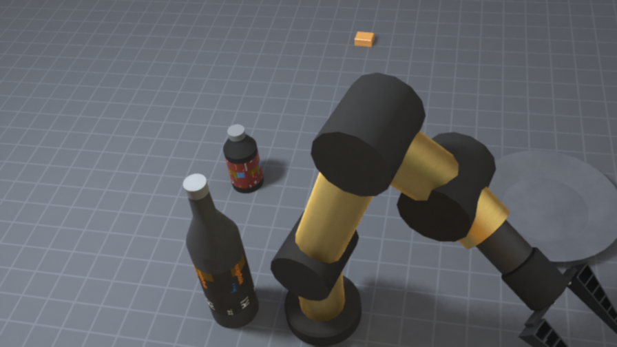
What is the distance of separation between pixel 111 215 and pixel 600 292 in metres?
0.835

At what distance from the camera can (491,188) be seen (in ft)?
3.852

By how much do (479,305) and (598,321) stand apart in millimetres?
173

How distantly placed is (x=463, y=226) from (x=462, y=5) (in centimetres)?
95.9

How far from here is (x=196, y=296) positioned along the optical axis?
3.585ft

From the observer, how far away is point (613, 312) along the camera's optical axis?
807mm

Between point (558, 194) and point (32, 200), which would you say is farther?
point (32, 200)

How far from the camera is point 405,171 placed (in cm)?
71.0

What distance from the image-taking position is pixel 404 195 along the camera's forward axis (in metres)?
0.771

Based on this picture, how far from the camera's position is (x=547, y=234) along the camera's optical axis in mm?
1106

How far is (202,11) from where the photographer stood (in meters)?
1.668

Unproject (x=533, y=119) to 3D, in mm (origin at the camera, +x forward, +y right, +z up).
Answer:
(1299, 438, 105)

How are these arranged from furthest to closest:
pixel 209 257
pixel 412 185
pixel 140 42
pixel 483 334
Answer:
1. pixel 140 42
2. pixel 483 334
3. pixel 209 257
4. pixel 412 185

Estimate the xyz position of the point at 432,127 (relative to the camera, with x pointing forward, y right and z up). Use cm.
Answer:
(131.1, 24.3, 9.1)

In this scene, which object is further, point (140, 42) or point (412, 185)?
point (140, 42)

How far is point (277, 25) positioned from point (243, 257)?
2.604ft

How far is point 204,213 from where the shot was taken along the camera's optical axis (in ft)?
2.871
